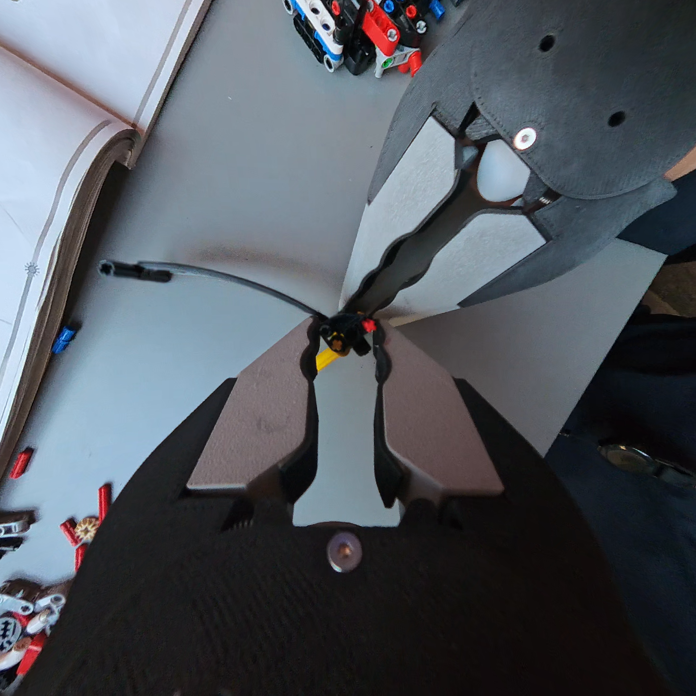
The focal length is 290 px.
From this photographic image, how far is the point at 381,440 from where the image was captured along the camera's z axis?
0.07m

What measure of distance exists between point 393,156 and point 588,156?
68mm

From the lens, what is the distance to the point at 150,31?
0.472ft

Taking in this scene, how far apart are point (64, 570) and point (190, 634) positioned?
0.729ft

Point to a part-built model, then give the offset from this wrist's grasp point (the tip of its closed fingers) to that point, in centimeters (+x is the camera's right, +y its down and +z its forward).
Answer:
[357, 33], offset (0.5, -14.4, -0.4)

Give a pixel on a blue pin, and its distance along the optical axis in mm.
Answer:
(65, 339), 156 mm

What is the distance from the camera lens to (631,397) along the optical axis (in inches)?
9.53

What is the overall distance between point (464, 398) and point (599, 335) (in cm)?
20.8

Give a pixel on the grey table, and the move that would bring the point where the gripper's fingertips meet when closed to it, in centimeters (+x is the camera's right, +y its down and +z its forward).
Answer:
(226, 170), offset (-6.7, -8.4, 1.0)

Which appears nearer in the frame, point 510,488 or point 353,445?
point 510,488

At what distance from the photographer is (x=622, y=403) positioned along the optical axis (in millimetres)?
244

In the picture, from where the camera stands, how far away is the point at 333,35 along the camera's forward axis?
14.5 centimetres

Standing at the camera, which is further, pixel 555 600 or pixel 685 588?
pixel 685 588

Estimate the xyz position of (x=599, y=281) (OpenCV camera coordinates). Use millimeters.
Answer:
(185, -49, 215)

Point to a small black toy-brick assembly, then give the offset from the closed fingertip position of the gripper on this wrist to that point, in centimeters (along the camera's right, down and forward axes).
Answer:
(343,331), offset (-0.2, 0.8, -2.4)

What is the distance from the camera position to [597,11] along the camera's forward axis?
0.08m

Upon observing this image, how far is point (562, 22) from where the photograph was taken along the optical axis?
8.3 cm

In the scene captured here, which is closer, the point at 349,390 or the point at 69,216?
the point at 69,216

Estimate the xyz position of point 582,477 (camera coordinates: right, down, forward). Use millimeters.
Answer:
(202, 111, 251)

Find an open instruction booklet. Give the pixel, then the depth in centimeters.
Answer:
[56,112], 12.7 centimeters

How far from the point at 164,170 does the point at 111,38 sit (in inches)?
2.33

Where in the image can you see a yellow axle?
[326,360]

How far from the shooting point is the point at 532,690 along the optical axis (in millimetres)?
37
